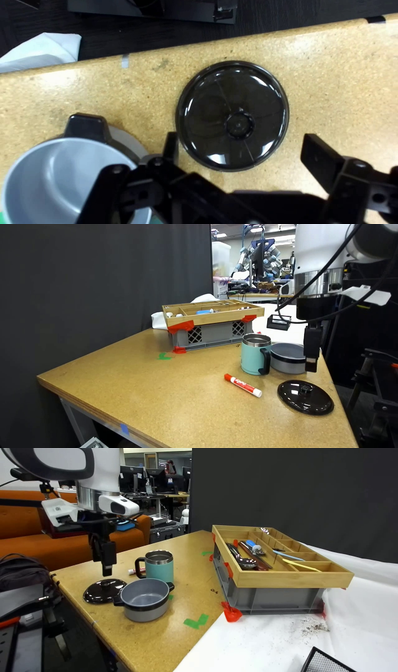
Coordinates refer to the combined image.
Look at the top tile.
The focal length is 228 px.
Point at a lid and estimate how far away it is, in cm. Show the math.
Location: (232, 116)
Endpoints: (176, 116), (288, 116)
Size in pixels = 288 - 176 = 112 px
True size ≈ 12.2 cm
Depth = focal length · true size / size in pixels = 228 · 12.2 / 112 = 24.8 cm
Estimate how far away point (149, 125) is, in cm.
25.1
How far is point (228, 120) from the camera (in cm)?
24.5
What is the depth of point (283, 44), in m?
0.241
